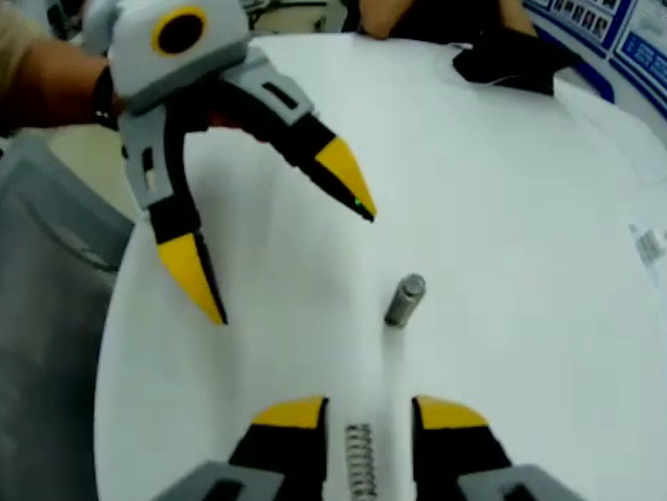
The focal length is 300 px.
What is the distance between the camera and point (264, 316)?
20.2 centimetres

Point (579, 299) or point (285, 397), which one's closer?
point (285, 397)

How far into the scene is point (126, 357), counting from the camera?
18.0 centimetres

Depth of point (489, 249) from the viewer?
23.1 centimetres

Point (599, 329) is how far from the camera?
18.6 centimetres

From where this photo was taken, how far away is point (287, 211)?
24.9 centimetres

